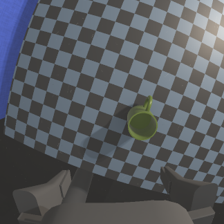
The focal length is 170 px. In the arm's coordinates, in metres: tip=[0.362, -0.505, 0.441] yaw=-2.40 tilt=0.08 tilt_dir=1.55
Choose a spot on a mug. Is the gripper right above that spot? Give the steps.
Mug: pixel (142, 121)
Spot straight below the gripper: (120, 99)
Offset right in the image ~ 0.057 m
Offset up in the image ~ -0.062 m
Image right, in the arm's axes = (cos(yaw), sin(yaw)) = (cos(-2.40), sin(-2.40)) = (-0.737, -0.675)
Image up, in the arm's axes = (-sin(yaw), cos(yaw)) = (0.675, -0.737)
Move = offset right * image right + offset up * image up = 0.057 * (-0.737, -0.675) + (-0.062) * (0.675, -0.737) = (-0.084, 0.007) m
Goal = tip + move = (0.362, -0.505) + (-0.084, 0.007) = (0.278, -0.498) m
Distance to move = sqrt((-0.084)**2 + 0.007**2) = 0.084 m
Lined up (within 0.02 m)? 0.084 >= 0.02, so no
